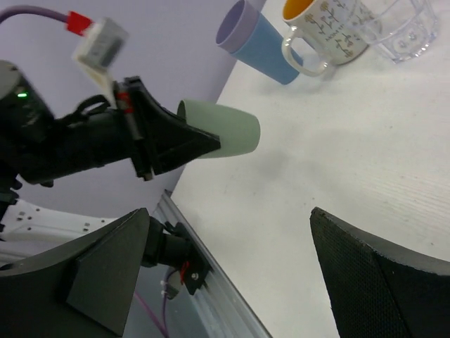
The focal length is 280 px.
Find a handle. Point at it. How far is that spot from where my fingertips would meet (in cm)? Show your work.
Where the fingertips would meet: at (228, 206), depth ≈ 14.9 cm
Handle: at (296, 32), depth ≈ 39.2 cm
Ahead = object depth - fingertip depth = 39.2 - 14.9 = 24.3 cm
Right of the fingertips ≈ 9.5 cm
Down from the fingertips ≈ -21.9 cm
Straight-line distance = √(ahead² + right² + down²) = √(24.3² + 9.5² + (-21.9)²) = 34.1 cm
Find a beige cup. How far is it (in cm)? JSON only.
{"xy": [316, 21], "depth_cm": 37.3}
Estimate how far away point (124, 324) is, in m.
0.117
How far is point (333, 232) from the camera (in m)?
0.115
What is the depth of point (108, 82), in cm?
24.8
